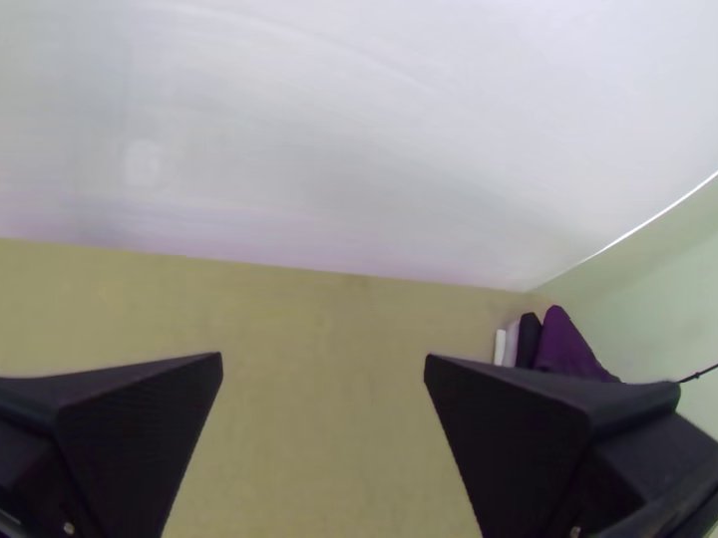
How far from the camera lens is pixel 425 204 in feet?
1.904

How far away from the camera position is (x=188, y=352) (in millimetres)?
319

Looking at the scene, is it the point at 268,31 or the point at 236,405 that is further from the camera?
the point at 236,405

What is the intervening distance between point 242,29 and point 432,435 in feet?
1.764

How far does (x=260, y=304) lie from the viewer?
38.9 cm

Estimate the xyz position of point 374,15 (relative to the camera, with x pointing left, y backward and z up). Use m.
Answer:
(-0.022, -0.267, 0.245)

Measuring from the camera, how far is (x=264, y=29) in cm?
25.9

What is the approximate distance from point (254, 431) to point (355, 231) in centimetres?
39.4

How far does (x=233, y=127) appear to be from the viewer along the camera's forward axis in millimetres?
360

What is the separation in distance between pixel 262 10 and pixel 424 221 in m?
0.462

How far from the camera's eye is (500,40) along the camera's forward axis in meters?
0.302

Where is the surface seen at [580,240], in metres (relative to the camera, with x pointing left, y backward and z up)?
(-0.645, -0.844, 0.084)

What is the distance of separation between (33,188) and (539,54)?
27.99 inches

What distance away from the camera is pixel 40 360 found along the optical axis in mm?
221

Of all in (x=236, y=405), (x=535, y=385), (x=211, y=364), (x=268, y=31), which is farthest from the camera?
(x=236, y=405)

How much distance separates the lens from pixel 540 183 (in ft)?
1.883

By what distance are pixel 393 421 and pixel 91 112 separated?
53.2cm

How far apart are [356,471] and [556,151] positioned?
570 millimetres

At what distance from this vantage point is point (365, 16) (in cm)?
26.7

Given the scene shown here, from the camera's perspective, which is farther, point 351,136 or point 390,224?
point 390,224

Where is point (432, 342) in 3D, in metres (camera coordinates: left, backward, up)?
(-0.113, -0.511, -0.111)

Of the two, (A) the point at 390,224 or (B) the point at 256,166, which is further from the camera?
(A) the point at 390,224

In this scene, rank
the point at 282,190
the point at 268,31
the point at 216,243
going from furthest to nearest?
1. the point at 216,243
2. the point at 282,190
3. the point at 268,31
